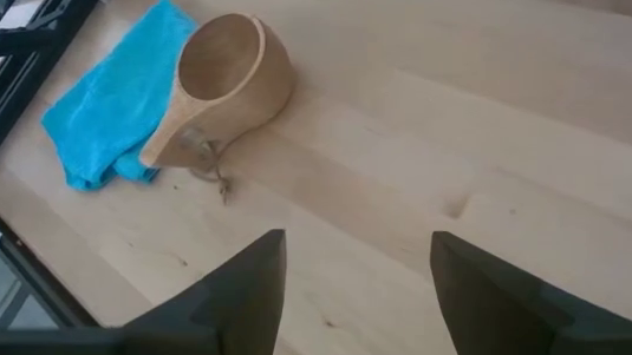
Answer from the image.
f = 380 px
which one is more distant the spot at x=593, y=182 or the spot at x=41, y=231 -> The spot at x=41, y=231
Could you tell me how far apart the spot at x=168, y=173 and the spot at x=593, y=182 really are in cm? No need to be exact. -> 36 centimeters
So how far away from us is the spot at x=15, y=162 in this picture in cm? No need to be exact. -> 50 centimeters
